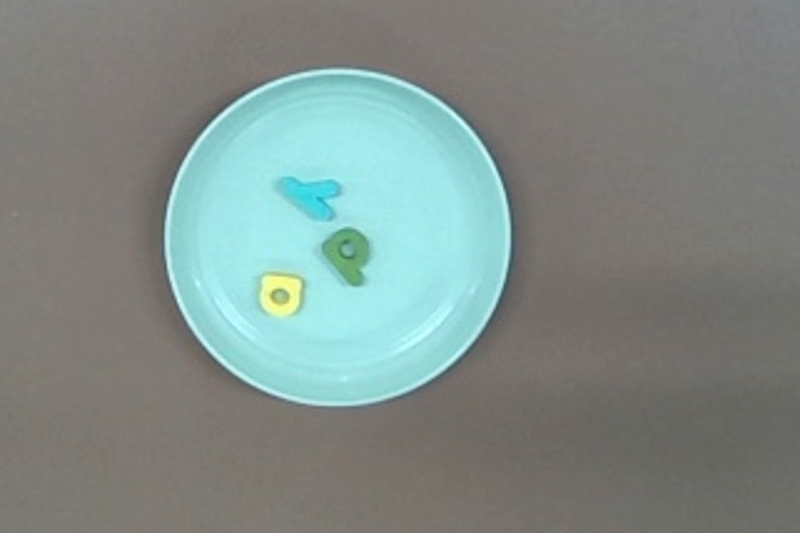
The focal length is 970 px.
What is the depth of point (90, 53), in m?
0.562
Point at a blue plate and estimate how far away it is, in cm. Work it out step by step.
Location: (340, 242)
Opposite edges: (165, 237), (509, 237)
Span in the image = 509 − 165 = 344 px
Actual span ≈ 19.8 cm
Depth = focal length × actual span ÷ span in the image = 970 × 19.8 ÷ 344 = 55.8 cm
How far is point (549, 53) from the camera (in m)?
0.557
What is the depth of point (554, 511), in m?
0.608
